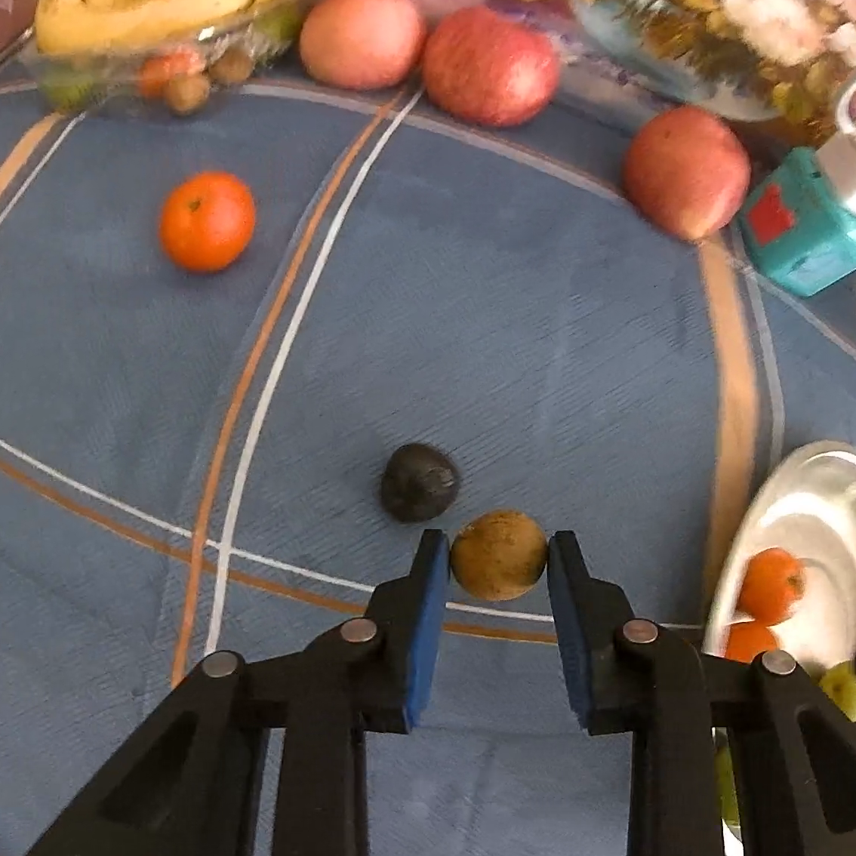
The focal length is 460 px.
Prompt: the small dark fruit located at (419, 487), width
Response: 2.3 cm

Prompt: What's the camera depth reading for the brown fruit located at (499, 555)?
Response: 11.2 cm

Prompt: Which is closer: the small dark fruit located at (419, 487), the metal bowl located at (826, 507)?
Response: the small dark fruit

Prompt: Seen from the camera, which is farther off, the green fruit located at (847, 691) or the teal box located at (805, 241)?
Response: the teal box

